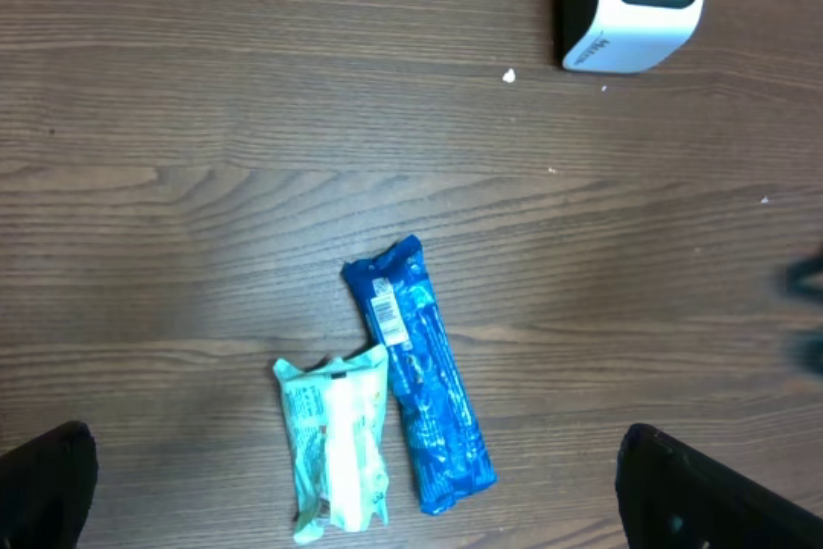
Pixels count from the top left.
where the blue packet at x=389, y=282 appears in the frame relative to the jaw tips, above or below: above
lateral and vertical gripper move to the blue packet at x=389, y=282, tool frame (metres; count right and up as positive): (0.028, -0.086)
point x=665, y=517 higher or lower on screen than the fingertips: lower
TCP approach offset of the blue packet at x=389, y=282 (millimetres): 242
